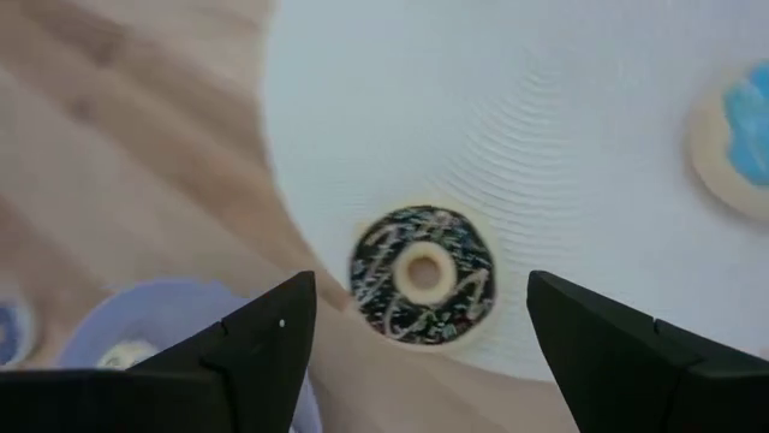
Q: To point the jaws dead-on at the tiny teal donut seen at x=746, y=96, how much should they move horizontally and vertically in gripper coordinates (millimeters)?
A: It's 149 mm right and 47 mm up.
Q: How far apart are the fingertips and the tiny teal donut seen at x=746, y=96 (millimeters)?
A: That's about 179 mm.
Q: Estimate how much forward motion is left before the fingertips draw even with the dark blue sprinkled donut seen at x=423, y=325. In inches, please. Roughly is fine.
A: 3 in or so.
